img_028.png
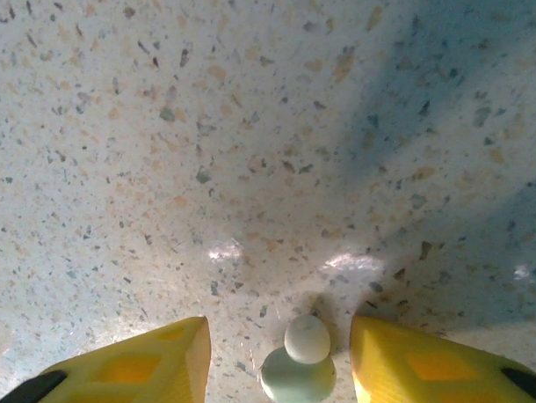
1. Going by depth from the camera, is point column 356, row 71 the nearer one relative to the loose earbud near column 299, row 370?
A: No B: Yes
B: Yes
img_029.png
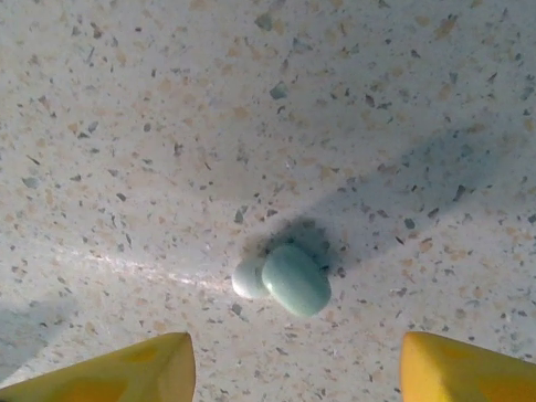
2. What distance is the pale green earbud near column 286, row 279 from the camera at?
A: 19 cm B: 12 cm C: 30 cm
B: 12 cm
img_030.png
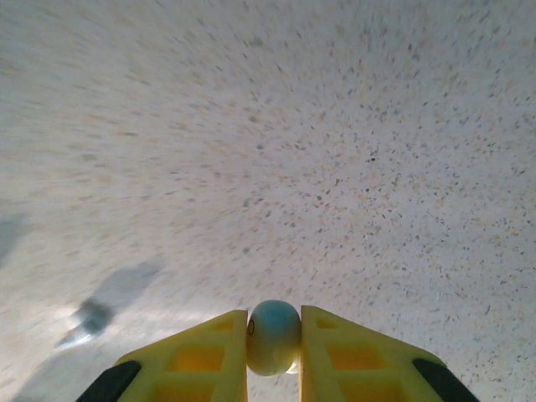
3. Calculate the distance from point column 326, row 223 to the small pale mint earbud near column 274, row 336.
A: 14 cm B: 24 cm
A: 14 cm
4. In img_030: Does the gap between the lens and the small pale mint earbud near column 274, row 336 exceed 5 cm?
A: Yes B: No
A: Yes
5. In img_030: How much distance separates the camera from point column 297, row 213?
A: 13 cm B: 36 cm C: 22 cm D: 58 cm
C: 22 cm
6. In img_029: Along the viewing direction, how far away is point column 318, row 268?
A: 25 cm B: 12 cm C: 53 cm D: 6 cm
B: 12 cm
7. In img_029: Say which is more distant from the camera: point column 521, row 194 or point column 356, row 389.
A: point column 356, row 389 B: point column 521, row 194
A: point column 356, row 389
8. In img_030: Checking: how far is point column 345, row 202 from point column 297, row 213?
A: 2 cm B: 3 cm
B: 3 cm
